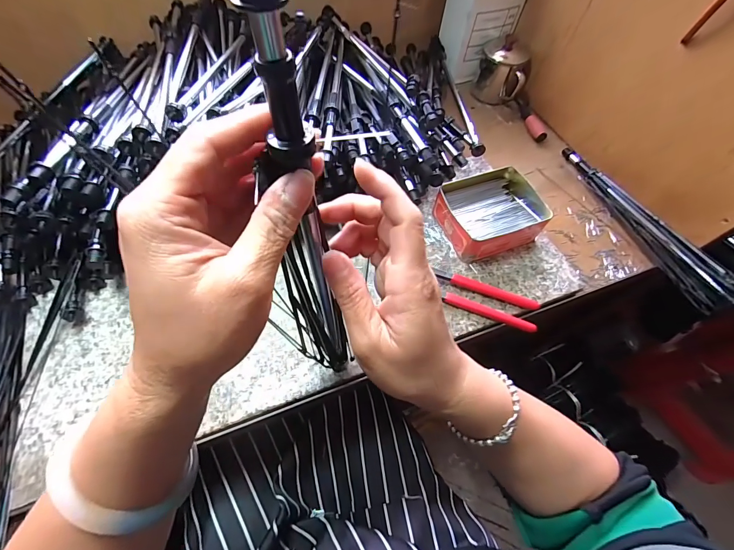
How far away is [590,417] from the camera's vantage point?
886 mm

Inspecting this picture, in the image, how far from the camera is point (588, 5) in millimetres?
490

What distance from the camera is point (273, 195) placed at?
5.70 inches

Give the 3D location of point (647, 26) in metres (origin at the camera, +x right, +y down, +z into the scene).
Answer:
(0.358, -0.318, 0.432)

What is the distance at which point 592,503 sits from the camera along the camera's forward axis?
24.1cm

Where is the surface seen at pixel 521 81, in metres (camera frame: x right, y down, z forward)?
(0.267, -0.335, 0.585)

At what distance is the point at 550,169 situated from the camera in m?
0.561

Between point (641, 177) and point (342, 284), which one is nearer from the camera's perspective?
point (342, 284)

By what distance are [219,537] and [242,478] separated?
0.202 ft

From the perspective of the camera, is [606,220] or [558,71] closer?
[606,220]

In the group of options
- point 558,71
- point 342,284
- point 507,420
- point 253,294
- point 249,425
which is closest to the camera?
point 253,294

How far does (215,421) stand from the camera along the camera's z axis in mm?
337

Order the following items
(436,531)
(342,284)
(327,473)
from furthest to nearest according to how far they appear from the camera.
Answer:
(327,473), (436,531), (342,284)

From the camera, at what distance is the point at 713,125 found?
1.325ft

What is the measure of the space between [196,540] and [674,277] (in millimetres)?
684

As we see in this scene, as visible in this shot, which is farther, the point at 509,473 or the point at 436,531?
the point at 436,531

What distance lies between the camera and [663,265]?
1.504ft

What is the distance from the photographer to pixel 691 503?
128.9 centimetres

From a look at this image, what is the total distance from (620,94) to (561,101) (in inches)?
4.06

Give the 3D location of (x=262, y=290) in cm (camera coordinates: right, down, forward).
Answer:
(-4.3, 0.7, 13.9)

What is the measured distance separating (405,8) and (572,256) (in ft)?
1.804

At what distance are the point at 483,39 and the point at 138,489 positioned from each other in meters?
0.752

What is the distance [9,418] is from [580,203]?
763 mm
